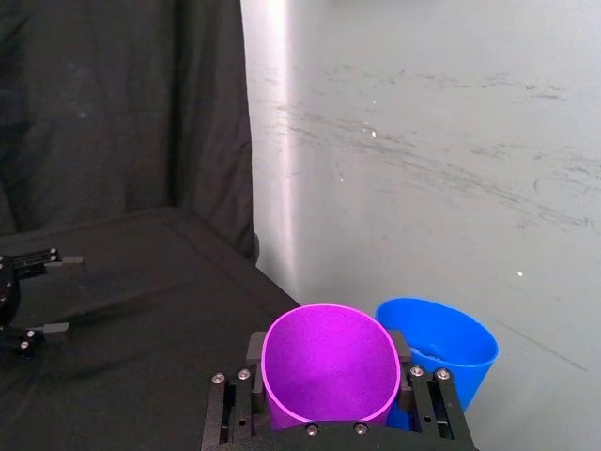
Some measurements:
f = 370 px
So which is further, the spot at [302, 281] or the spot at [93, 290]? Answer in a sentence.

Given the spot at [302, 281] and the spot at [93, 290], the farther one from the lens is the spot at [302, 281].

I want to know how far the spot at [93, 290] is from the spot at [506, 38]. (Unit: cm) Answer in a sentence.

The distance separating the spot at [93, 290] and the spot at [506, 38] is roughly 65 cm.

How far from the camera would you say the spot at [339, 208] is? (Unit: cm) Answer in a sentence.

The range from the camera to the spot at [339, 208] is 84 cm.

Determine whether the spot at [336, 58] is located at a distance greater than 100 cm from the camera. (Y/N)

N

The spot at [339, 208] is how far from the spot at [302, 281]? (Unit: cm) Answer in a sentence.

Taking depth into account, the spot at [302, 281] and the spot at [339, 208] are 31 cm apart.

